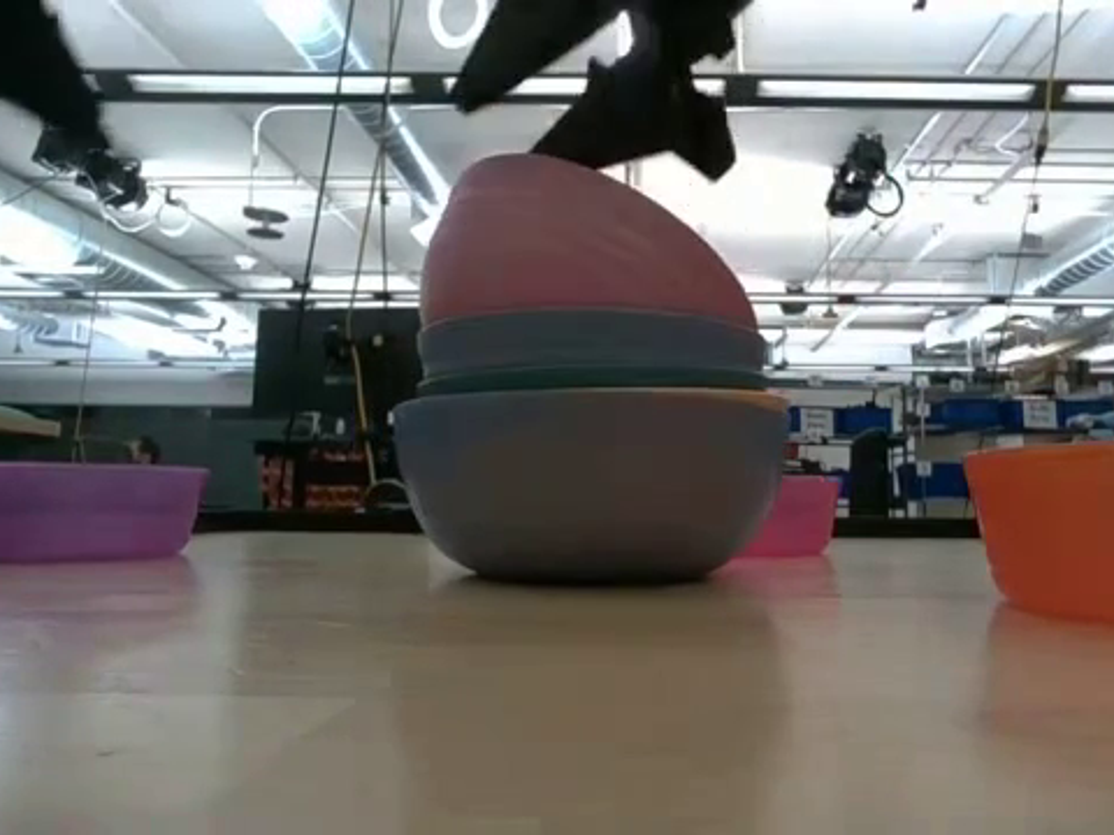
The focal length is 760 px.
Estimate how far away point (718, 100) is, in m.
0.35
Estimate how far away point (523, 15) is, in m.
0.27
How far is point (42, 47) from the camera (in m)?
0.35
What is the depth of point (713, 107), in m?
0.35
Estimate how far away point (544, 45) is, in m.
0.27
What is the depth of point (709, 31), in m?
0.30
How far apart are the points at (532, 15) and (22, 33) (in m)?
0.26
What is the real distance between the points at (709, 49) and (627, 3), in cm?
6.0
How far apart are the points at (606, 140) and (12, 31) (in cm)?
27.4
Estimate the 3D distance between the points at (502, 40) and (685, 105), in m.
0.11
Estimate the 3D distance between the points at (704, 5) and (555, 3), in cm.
6.2
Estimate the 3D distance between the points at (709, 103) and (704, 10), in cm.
5.9
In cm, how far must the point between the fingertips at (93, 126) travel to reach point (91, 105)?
2.4
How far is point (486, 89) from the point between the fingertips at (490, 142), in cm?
3.1
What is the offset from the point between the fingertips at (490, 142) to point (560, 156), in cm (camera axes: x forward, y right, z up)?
1.9, 2.6, 0.1
